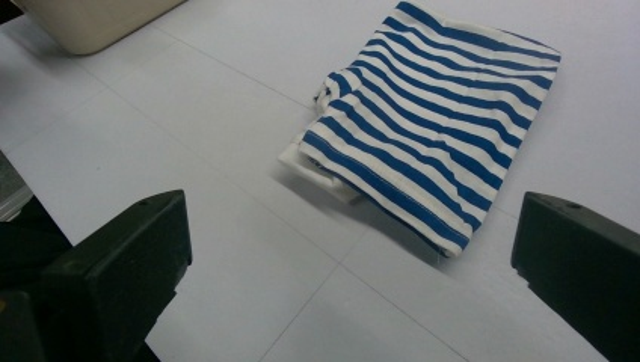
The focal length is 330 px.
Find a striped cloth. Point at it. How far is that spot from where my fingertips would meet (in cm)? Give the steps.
Where the fingertips would meet: pixel (345, 199), depth: about 11.2 cm
Striped cloth: pixel (427, 109), depth: about 25.0 cm
Ahead = object depth - fingertip depth = 25.0 - 11.2 = 13.8 cm
Right of the fingertips: about 7.4 cm
Down from the fingertips: about -6.1 cm
Straight-line distance = sqrt(ahead^2 + right^2 + down^2) = sqrt(13.8^2 + 7.4^2 + (-6.1)^2) = 16.8 cm
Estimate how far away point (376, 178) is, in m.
0.204
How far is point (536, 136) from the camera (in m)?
0.242
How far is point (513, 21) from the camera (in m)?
0.319
